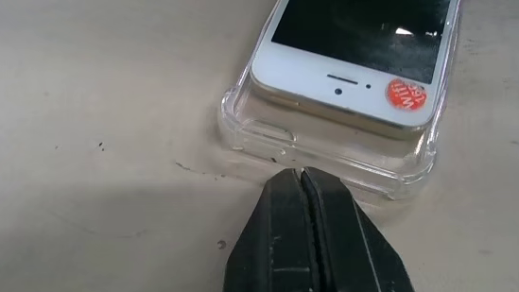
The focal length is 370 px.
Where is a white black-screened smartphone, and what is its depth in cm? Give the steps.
Location: (367, 19)
Endpoints: (278, 4), (452, 38)
Apparent size = sqrt((452 - 278)^2 + (38 - 4)^2) = 177 px
Actual size: about 5.5 cm
Depth = focal length * actual size / apparent size = 370 * 5.5 / 177 = 11.5 cm
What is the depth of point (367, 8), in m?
0.12
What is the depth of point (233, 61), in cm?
12.4
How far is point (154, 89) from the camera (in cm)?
11.9
